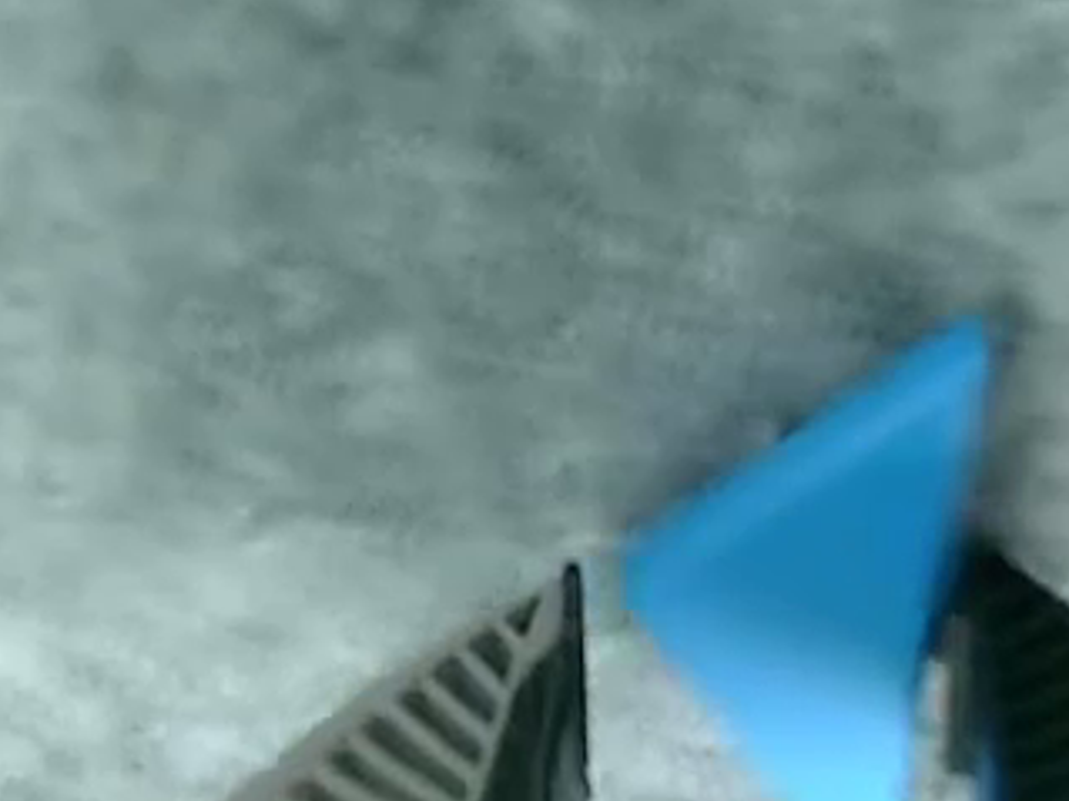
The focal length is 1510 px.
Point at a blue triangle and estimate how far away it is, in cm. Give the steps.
Position in the image: (785, 588)
Edges: (634, 543), (936, 607)
Span in pixels = sqrt((936 - 634)^2 + (607 - 543)^2) = 309 px
Real span ≈ 2.4 cm
Distance from the camera = focal length * real span / span in pixels = 1510 * 2.4 / 309 = 11.7 cm
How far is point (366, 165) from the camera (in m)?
0.114
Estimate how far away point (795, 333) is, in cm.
11.9
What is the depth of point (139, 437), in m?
0.125
